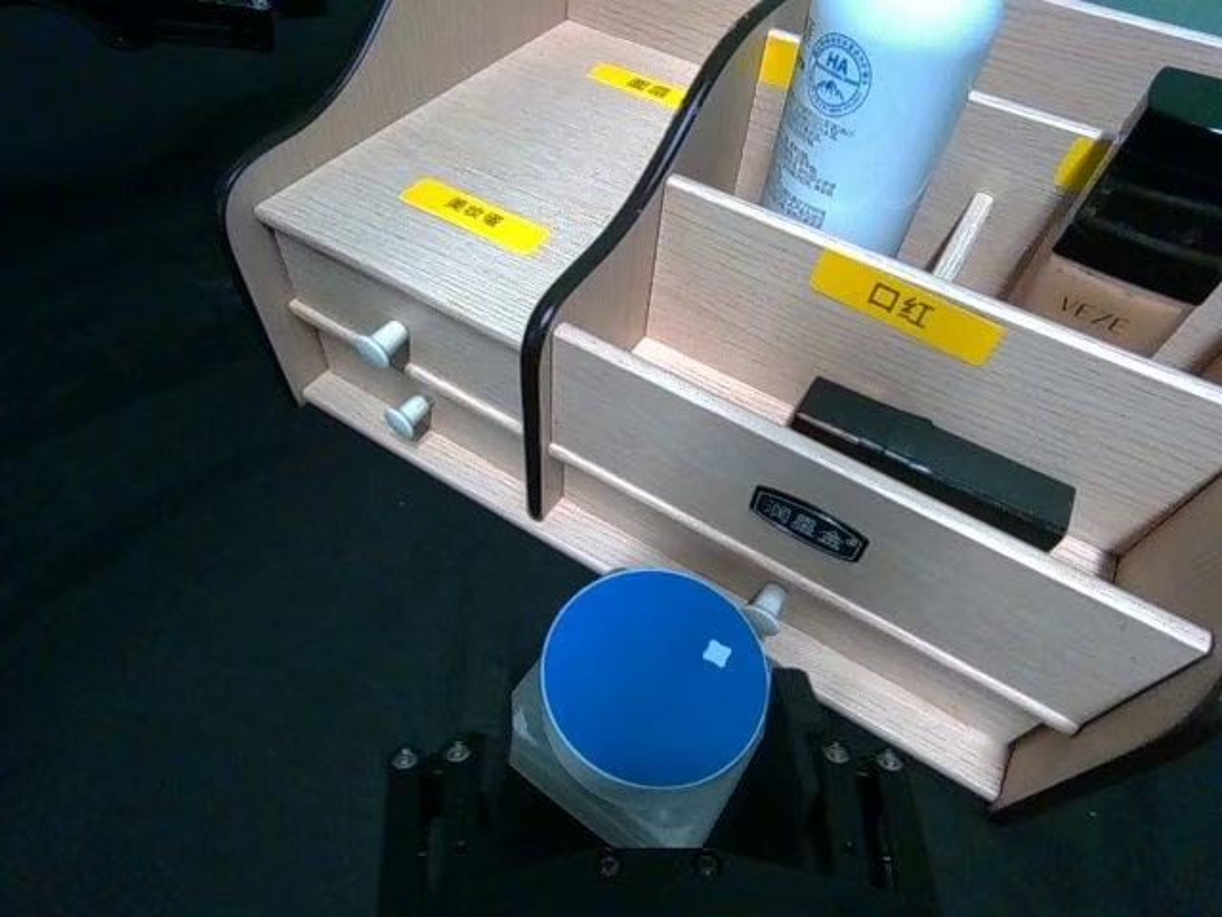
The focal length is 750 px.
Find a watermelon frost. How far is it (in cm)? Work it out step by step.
Position in the image: (655, 684)
Opposite edges: (581, 821), (709, 583)
Apparent span = √((709 − 581)² + (821 − 583)²) = 270 px
True span ≈ 6.7 cm
Distance from the camera = focal length × true span ÷ apparent span = 750 × 6.7 ÷ 270 = 18.6 cm
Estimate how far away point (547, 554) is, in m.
0.252
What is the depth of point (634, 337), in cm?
24.8
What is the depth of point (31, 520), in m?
0.249
